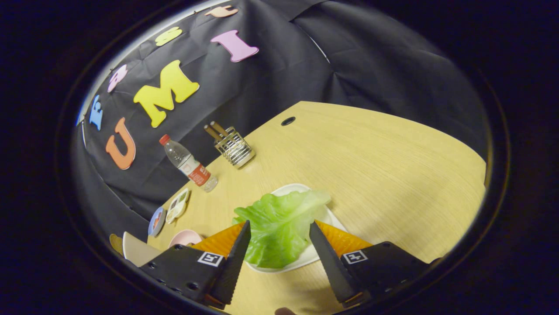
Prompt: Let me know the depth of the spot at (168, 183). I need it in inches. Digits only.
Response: 24.6

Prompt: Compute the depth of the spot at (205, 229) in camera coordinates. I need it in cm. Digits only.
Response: 24.9

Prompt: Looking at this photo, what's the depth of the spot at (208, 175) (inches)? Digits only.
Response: 15.0

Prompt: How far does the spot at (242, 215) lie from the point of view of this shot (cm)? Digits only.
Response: 17.5

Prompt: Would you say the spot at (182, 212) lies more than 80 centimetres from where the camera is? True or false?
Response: false

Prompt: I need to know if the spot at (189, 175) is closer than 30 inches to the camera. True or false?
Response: true

